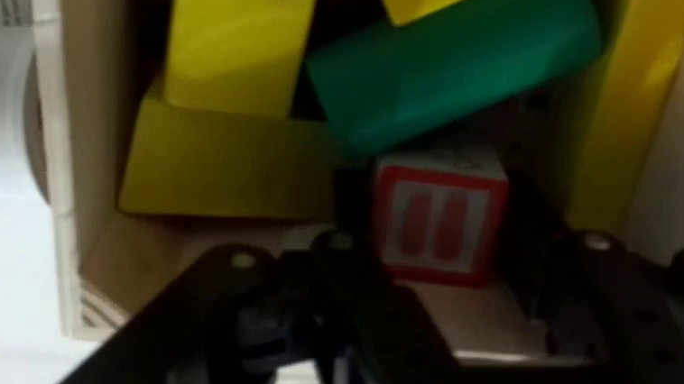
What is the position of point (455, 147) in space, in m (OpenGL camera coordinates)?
(0.027, 0.011, -0.160)

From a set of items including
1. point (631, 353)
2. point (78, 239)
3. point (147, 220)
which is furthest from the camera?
point (147, 220)

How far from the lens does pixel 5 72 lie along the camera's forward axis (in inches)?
5.80

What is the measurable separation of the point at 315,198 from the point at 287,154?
0.50 inches

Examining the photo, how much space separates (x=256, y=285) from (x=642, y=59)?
0.316 ft

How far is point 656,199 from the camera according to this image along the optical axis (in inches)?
6.09

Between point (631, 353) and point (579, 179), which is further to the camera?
point (579, 179)

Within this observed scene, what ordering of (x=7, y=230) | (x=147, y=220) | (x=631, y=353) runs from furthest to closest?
(x=7, y=230) > (x=147, y=220) > (x=631, y=353)

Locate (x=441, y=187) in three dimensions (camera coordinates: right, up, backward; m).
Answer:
(0.022, 0.001, -0.149)

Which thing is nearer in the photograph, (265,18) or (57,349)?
(265,18)

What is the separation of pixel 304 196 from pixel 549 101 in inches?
2.64

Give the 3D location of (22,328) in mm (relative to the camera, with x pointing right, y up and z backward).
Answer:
(-111, -47, -226)

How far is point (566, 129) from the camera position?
162 mm

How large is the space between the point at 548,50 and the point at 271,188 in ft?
0.224

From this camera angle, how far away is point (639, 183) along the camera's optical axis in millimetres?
159

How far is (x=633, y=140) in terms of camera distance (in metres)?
0.154

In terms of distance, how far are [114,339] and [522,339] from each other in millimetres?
88

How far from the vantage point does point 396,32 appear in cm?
14.2

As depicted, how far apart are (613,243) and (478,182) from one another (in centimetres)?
3.1

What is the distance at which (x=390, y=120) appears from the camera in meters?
0.145

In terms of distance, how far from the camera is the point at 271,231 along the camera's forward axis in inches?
6.27

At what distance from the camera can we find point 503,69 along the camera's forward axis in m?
0.143
